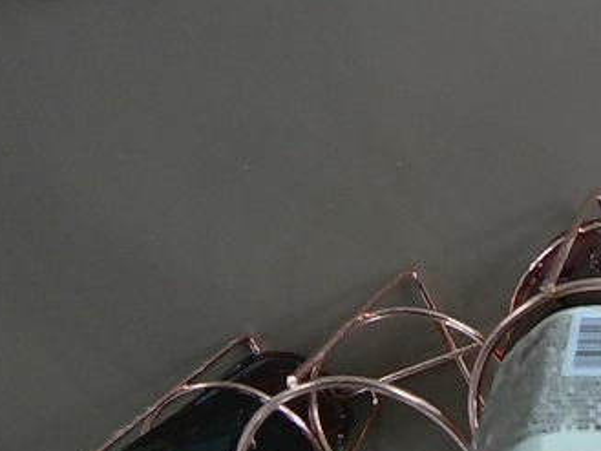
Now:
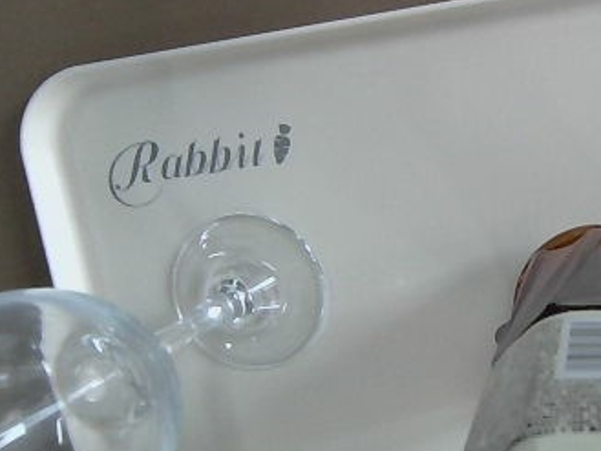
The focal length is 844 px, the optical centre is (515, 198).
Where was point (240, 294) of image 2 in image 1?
out of view
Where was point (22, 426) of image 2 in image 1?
out of view
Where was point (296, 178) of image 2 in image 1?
out of view
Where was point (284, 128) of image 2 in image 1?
out of view
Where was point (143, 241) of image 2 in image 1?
out of view
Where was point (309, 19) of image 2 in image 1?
out of view
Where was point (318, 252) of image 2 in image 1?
out of view
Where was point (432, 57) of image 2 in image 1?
out of view
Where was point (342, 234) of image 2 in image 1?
out of view
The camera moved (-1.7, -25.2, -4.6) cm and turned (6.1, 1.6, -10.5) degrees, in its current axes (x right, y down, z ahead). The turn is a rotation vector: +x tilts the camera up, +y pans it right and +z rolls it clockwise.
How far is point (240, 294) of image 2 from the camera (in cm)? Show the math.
Same point in image 1: out of view, so can't triangulate
Depth by eye ~ 36.7 cm
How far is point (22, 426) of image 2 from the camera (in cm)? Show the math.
Same point in image 1: out of view, so can't triangulate
Depth by eye ~ 19.1 cm
